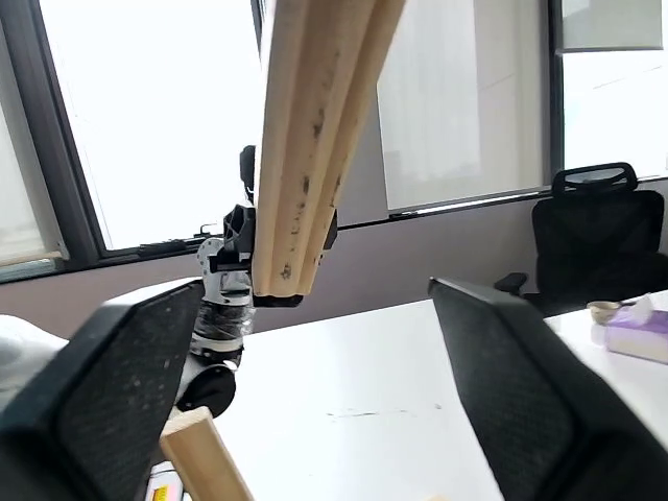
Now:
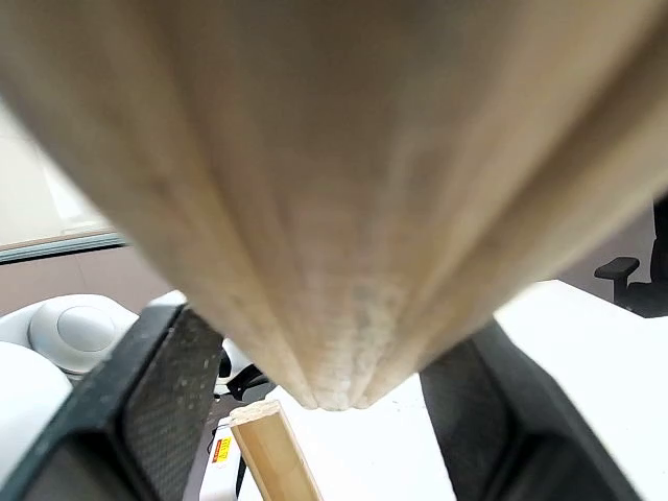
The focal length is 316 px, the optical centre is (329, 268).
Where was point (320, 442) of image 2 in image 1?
[256, 464]
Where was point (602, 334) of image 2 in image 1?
hidden
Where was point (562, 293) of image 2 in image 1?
hidden
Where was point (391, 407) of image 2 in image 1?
[325, 420]
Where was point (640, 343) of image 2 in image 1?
hidden
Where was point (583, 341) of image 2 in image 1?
hidden
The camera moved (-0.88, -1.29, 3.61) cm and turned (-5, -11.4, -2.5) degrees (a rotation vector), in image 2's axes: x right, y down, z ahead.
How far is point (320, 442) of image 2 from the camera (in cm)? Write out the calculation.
Match in image 1: (256, 464)
Lens distortion: small
With the camera's turn undone = (256, 464) rotated by (5, 11.4, 2.5) degrees = (315, 421)
Parallax in y = 421 - 442 = -21 px
Pixels from centre = 421 - 268 = 153 px
Depth = (focal length * move down - pixels from centre * move ahead) / parallax = (316 * (-1.29) - 153 * 3.61) / (-21) = (-407.64 - 552.33) / (-21) = -959.97 / (-21) = 45.7 cm
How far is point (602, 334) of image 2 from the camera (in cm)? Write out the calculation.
Match in image 1: hidden, so can't triangulate
Estimated depth: about 60.4 cm
